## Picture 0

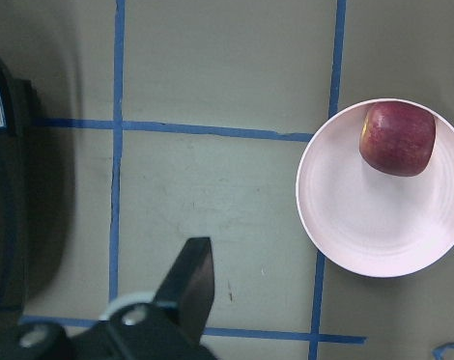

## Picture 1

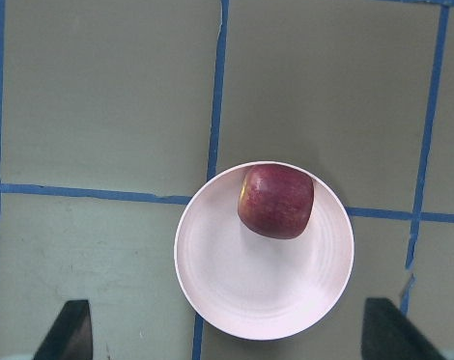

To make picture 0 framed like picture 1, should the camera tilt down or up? Up.
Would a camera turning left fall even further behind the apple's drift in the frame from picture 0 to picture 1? No.
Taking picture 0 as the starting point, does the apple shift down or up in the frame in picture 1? Down.
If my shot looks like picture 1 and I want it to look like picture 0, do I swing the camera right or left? Left.
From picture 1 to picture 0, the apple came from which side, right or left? Left.
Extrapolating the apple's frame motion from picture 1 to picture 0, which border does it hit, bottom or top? Top.
